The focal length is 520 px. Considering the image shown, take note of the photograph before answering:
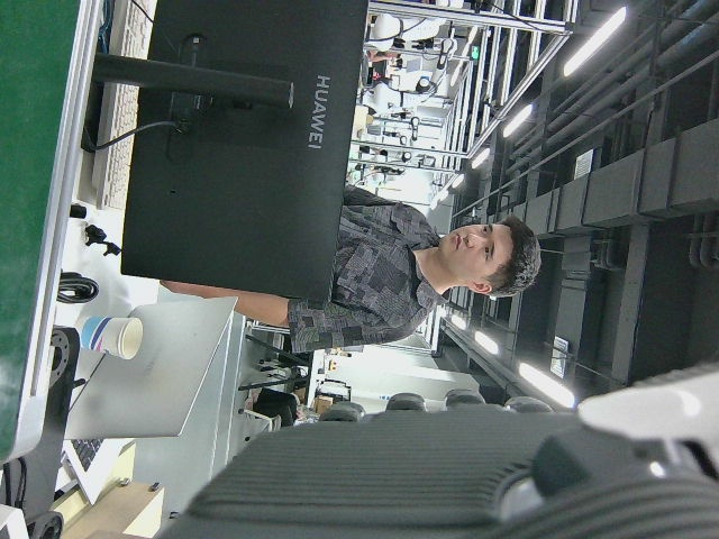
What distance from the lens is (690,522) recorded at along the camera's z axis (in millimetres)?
62

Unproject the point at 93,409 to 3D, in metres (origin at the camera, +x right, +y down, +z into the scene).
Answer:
(-0.434, 0.221, 0.846)

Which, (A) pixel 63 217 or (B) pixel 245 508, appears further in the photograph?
(A) pixel 63 217

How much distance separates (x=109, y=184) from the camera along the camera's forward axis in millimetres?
803

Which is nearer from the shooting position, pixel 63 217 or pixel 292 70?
pixel 63 217

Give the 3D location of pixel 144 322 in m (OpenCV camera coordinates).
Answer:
(-0.386, 0.088, 0.929)

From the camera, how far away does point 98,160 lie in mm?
781

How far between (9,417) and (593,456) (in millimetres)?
362

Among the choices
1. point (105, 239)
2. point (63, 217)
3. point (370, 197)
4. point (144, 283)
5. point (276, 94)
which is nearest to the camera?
point (63, 217)

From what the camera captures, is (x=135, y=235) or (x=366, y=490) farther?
(x=135, y=235)

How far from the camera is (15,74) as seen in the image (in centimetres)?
26.8

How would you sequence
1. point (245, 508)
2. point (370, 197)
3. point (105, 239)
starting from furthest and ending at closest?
1. point (370, 197)
2. point (105, 239)
3. point (245, 508)

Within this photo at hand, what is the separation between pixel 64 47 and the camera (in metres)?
0.302

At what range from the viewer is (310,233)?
75.3cm

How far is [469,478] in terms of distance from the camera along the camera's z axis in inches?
3.09

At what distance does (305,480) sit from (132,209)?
779 millimetres

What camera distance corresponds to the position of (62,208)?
324 mm

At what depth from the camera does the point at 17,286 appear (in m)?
0.294

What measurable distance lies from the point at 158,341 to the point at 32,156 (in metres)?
0.659

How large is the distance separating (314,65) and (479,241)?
0.527 m

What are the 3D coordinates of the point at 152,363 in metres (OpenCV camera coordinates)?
(-0.350, 0.151, 0.874)

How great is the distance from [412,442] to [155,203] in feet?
2.493

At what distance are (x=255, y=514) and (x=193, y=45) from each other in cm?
81.0
